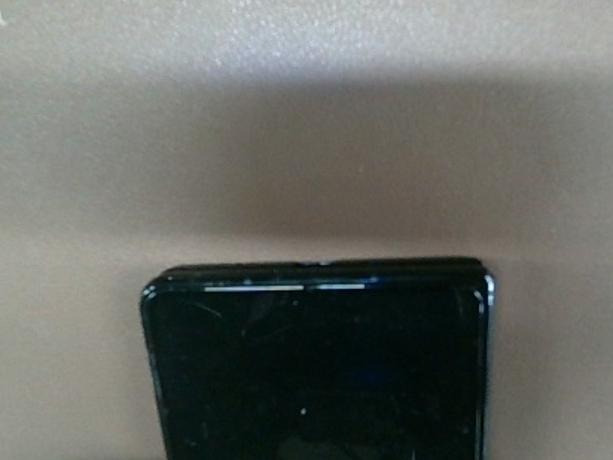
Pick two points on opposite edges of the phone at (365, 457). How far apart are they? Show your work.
Actual span: about 7.0 cm
Endpoints: (168, 457), (482, 457)
Apparent span = 482 - 168 = 314 px
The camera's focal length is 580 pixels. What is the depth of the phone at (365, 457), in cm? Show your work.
Distance from the camera = focal length * actual span / apparent span = 580 * 7.0 / 314 = 12.9 cm
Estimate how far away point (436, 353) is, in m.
0.118
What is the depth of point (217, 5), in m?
0.104
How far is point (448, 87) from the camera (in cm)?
10.8
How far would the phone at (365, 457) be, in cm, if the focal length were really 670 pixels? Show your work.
Distance from the camera = focal length * actual span / apparent span = 670 * 7.0 / 314 = 14.9 cm
